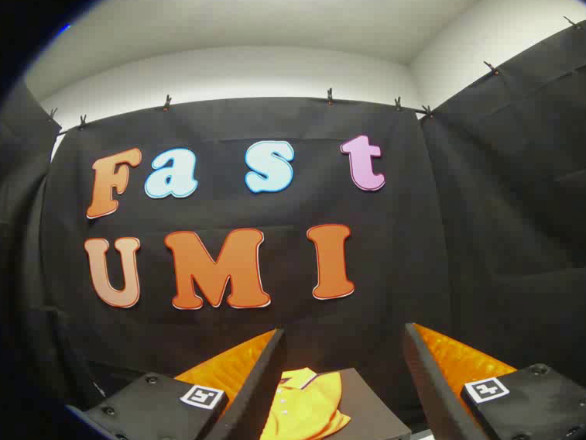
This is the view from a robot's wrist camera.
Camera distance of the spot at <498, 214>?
About 729 mm.
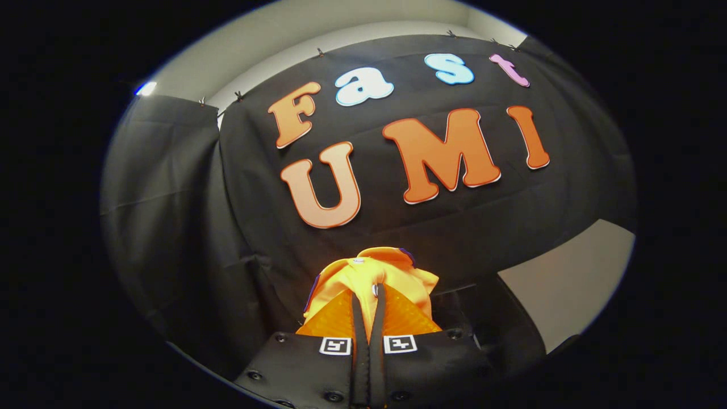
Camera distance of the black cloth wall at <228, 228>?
About 655 mm.
